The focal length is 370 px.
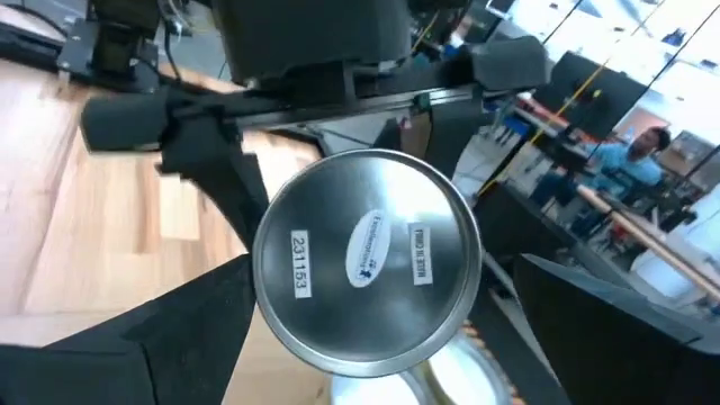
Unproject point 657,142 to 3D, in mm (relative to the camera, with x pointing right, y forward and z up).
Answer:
(2254, 2693, 477)

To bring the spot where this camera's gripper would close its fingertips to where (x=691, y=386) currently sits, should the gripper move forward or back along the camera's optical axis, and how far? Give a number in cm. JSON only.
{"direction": "back", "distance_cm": 5.2}

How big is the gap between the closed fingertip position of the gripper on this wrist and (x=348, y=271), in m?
0.014

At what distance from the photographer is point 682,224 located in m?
2.730

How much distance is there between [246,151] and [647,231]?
8.611ft

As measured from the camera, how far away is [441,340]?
4.51 inches

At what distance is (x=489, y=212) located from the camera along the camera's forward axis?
103.11 inches

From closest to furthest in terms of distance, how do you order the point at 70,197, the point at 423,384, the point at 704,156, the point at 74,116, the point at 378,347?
1. the point at 378,347
2. the point at 423,384
3. the point at 70,197
4. the point at 74,116
5. the point at 704,156

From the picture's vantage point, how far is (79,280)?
0.314m

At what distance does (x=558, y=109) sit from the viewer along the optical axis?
8.963 feet

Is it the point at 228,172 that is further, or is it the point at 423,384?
the point at 423,384

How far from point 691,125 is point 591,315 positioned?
4879 mm

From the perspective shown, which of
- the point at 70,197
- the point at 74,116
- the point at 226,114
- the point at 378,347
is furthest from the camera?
the point at 74,116

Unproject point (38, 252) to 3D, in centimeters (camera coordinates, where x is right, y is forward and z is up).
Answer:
(-27.8, 31.4, -4.1)

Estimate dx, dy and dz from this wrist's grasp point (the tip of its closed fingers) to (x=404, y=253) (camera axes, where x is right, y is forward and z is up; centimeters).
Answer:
(0.5, 0.9, 0.3)

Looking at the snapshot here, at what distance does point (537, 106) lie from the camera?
2.952 meters

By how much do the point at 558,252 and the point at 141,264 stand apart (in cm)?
247.3

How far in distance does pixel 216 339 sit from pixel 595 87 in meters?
3.094

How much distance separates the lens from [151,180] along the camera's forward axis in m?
0.451

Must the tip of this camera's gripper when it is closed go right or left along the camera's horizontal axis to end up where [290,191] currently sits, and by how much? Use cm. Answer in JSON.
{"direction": "left", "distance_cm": 3.1}

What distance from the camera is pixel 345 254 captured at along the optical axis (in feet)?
0.374

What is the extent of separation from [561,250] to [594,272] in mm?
245

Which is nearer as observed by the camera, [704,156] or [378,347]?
[378,347]

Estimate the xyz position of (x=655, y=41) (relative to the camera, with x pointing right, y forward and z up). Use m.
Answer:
(3.313, 3.990, 1.829)

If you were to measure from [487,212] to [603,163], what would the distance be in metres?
1.041

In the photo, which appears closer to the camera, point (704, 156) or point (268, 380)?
point (268, 380)

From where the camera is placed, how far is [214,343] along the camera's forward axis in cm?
8.0
